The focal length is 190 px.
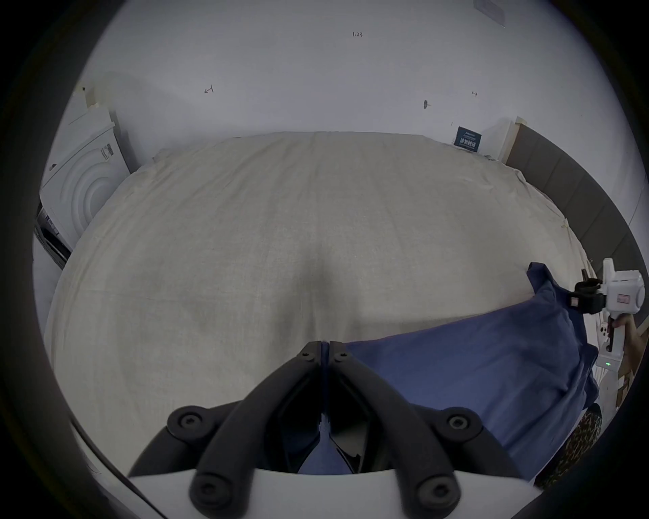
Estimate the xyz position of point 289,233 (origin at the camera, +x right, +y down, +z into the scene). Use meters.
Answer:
(-0.053, -0.039, 0.277)

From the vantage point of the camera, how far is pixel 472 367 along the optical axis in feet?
0.500

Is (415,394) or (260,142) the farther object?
(260,142)

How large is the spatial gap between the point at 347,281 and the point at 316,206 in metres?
0.153

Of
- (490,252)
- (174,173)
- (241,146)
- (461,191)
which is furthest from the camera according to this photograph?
(241,146)

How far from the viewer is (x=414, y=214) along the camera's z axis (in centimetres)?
31.7

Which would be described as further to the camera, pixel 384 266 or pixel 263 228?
pixel 263 228

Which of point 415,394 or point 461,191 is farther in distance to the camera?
point 461,191

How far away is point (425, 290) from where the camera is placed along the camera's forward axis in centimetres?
22.5

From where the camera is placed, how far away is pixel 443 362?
0.525 ft

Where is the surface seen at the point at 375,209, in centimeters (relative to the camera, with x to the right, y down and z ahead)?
(8.8, -8.9, 32.0)

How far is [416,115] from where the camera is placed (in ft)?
2.150

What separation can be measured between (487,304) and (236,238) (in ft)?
1.279

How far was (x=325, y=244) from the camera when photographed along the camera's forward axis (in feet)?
0.874

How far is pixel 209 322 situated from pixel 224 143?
29.32 inches

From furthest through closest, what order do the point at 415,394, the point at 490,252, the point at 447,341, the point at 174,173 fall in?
the point at 174,173 → the point at 490,252 → the point at 447,341 → the point at 415,394

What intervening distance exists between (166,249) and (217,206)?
12.6 cm

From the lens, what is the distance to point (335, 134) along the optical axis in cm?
62.5

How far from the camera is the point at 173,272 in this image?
0.232m

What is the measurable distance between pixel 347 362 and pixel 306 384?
23 millimetres

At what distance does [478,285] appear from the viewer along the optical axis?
22.9 centimetres

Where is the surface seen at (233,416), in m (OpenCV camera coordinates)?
(-0.030, 0.051, 0.044)

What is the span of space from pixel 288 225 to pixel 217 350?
7.87 inches
